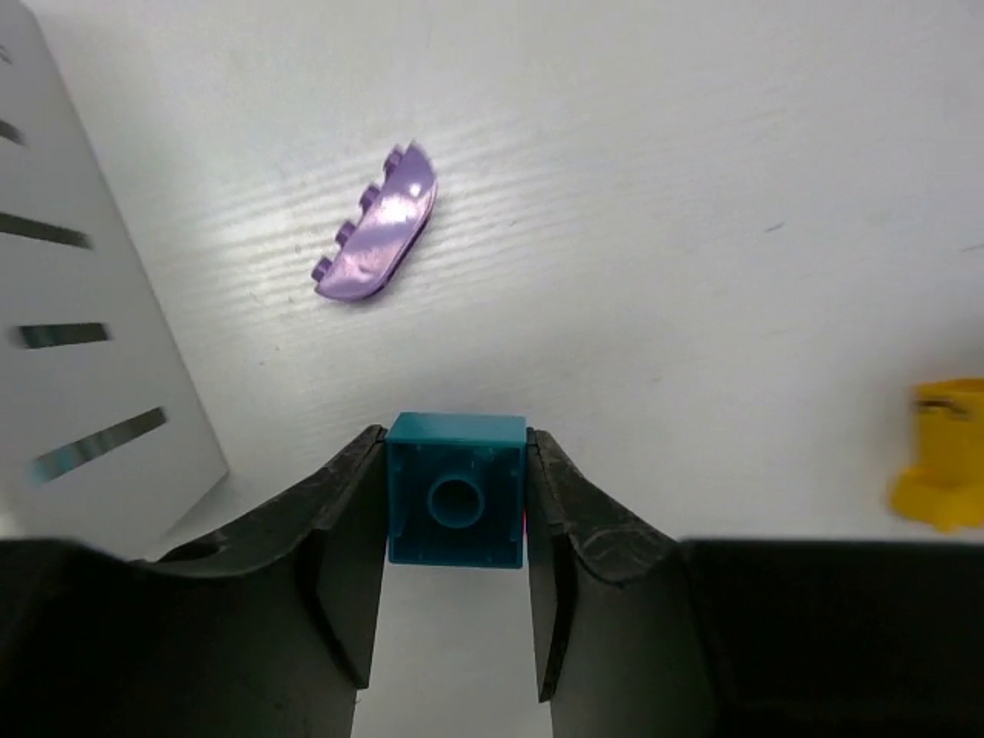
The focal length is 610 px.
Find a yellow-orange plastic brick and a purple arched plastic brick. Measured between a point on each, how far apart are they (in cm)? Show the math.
Yellow-orange plastic brick: pixel (941, 454), depth ≈ 27.2 cm
Purple arched plastic brick: pixel (377, 228), depth ≈ 21.5 cm
Offset in the image plane ≈ 26.2 cm
Depth offset = 27.2 − 21.5 = 5.7 cm
Total distance = √(offset in the image plane² + depth offset²) = √(26.2² + 5.7²) = 26.8 cm
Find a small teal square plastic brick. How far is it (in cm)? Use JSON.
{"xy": [455, 500], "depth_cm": 13.5}
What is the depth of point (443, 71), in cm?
24.1
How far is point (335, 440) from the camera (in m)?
0.253
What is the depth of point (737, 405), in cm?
27.4
